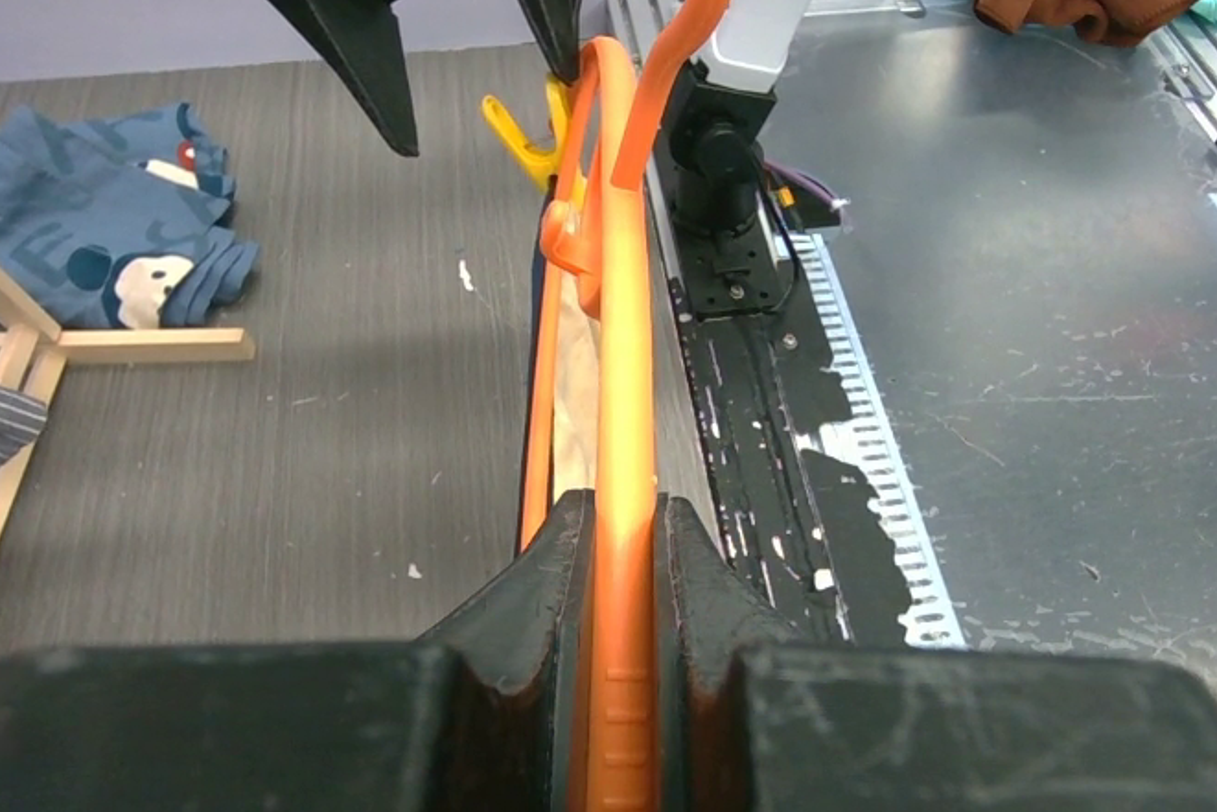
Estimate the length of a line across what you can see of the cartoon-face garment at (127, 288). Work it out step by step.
True size ≈ 5.2 cm
Endpoints: (124, 326), (130, 254)
Apparent size = √((130 - 124)² + (326 - 254)²) = 72 px
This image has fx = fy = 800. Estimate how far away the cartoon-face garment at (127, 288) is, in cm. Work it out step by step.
Distance from the camera = focal length × true size / apparent size = 800 × 5.2 / 72 = 57.8 cm
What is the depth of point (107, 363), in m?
0.562
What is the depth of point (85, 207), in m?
0.589
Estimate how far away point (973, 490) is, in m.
0.520
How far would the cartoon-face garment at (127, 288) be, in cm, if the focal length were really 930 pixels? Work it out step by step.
Distance from the camera = focal length × true size / apparent size = 930 × 5.2 / 72 = 67.2 cm
